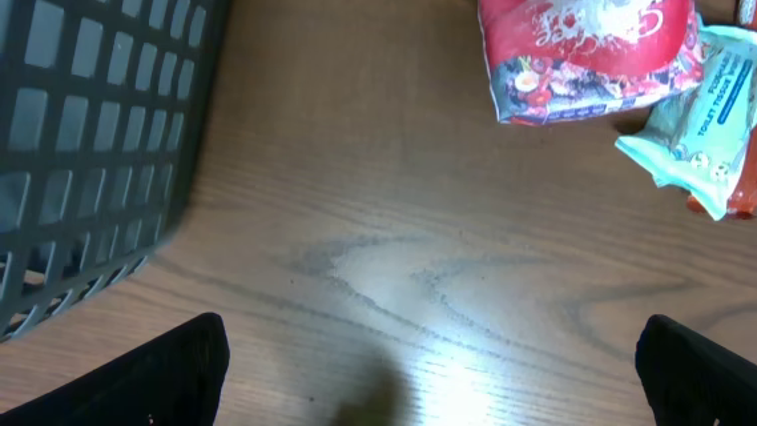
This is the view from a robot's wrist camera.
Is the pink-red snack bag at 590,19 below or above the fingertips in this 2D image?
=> Above
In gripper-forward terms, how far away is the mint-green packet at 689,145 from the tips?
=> Around 19.4 cm
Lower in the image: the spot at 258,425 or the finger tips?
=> The spot at 258,425
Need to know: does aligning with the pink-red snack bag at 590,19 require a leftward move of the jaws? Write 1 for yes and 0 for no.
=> 0
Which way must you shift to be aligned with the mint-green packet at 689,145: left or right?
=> Right
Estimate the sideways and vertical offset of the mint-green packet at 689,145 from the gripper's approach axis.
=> 17.1 cm to the right, 2.7 cm down
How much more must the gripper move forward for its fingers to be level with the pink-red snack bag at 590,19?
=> Around 21.1 cm
